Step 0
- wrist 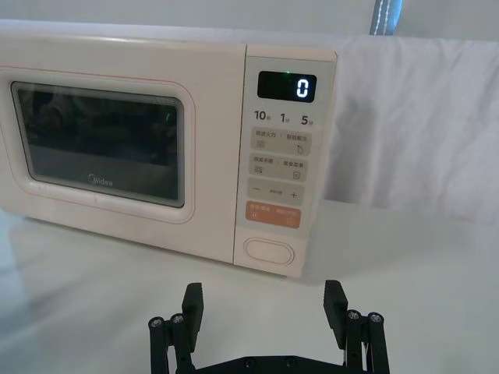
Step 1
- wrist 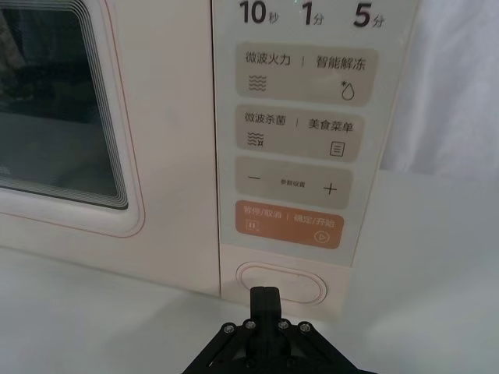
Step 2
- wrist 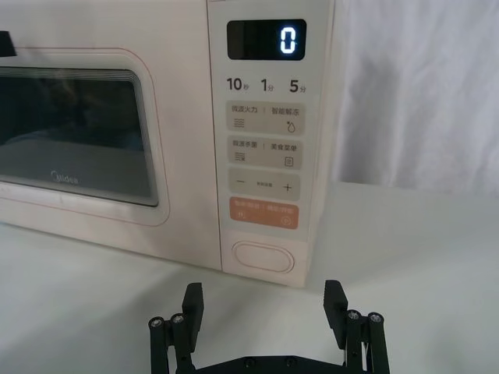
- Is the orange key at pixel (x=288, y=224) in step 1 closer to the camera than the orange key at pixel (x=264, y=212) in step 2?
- yep
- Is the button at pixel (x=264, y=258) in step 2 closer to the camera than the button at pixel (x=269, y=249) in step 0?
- yep
